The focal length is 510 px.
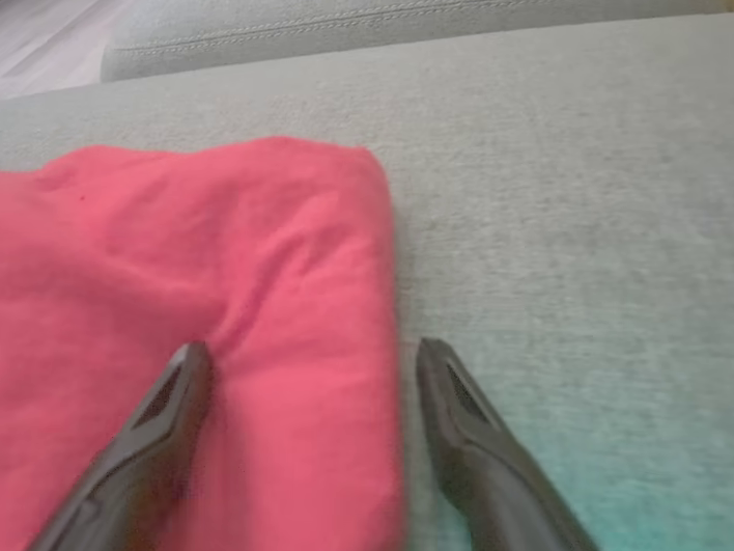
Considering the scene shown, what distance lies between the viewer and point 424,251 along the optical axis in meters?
0.14

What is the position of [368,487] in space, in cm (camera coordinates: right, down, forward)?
(0.0, 3.3, 7.7)

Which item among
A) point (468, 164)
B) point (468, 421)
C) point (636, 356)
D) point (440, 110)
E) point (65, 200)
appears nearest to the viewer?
point (468, 421)

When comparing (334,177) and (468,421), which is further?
(334,177)

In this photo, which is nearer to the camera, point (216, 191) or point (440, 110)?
point (216, 191)

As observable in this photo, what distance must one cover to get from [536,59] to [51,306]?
201mm

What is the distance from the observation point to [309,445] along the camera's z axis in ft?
0.28

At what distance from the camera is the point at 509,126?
0.18m

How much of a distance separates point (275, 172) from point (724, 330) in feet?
0.33

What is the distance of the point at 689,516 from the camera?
84mm

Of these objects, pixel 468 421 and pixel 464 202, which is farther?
pixel 464 202

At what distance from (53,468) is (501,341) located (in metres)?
0.09

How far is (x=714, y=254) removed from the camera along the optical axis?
0.12 m

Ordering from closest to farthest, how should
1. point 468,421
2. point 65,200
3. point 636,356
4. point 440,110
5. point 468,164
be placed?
point 468,421
point 636,356
point 65,200
point 468,164
point 440,110

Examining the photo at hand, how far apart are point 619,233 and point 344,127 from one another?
10.2 centimetres

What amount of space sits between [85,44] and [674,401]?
6.486 feet

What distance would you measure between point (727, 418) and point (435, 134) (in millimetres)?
118

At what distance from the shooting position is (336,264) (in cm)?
10.9

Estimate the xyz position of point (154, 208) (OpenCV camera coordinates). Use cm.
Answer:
(-5.0, -1.6, 11.8)

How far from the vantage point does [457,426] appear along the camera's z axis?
0.08m

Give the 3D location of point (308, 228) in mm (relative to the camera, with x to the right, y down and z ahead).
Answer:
(-13, -10, 114)

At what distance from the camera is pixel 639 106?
0.18m

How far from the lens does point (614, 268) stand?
123mm
